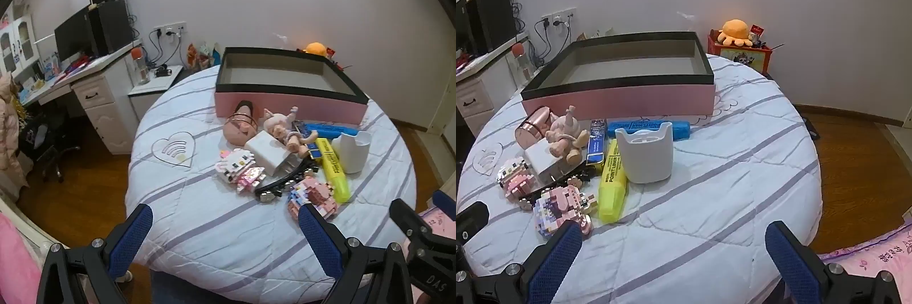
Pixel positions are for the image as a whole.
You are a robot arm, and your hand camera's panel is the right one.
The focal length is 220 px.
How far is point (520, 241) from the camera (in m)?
0.168
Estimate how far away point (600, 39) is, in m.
0.419
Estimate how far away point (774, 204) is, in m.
0.197
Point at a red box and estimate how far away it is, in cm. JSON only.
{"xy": [762, 59], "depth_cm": 102.8}
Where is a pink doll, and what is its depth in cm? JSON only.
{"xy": [566, 134], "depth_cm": 22.3}
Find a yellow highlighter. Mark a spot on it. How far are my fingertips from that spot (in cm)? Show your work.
Where the fingertips would meet: pixel (673, 221), depth: about 12.9 cm
Yellow highlighter: pixel (612, 184), depth: about 20.5 cm
Ahead = object depth - fingertip depth = 20.5 - 12.9 = 7.6 cm
Right of the fingertips: about -5.8 cm
Down from the fingertips: about -1.4 cm
Distance = sqrt(ahead^2 + right^2 + down^2) = sqrt(7.6^2 + (-5.8)^2 + (-1.4)^2) = 9.7 cm
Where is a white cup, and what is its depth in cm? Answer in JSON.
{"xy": [645, 153], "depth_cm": 20.2}
